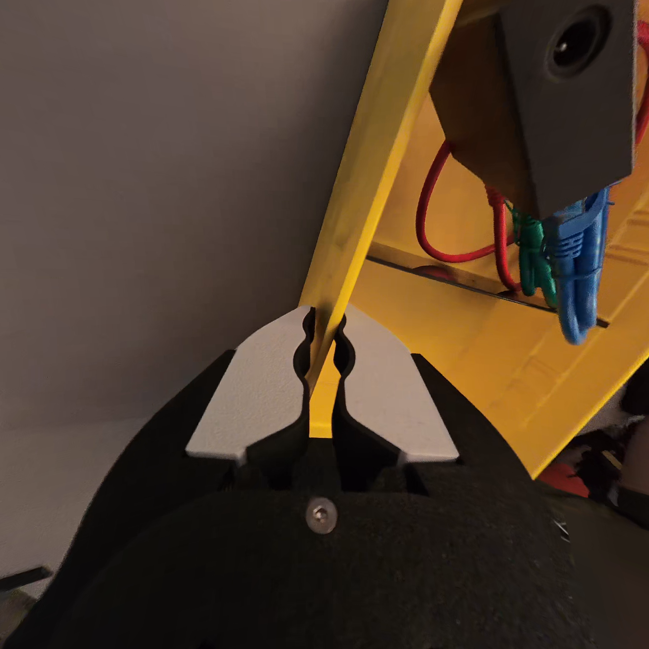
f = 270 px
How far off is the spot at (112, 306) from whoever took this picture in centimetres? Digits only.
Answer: 18.1
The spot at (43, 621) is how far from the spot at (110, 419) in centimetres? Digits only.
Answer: 22.5
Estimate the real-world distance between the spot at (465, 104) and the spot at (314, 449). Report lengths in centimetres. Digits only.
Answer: 28.2
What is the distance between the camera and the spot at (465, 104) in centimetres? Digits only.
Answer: 9.0
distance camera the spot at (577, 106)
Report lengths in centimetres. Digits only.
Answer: 6.8
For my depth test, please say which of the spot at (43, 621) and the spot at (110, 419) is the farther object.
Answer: spot at (110, 419)
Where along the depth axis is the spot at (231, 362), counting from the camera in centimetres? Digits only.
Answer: 9.0
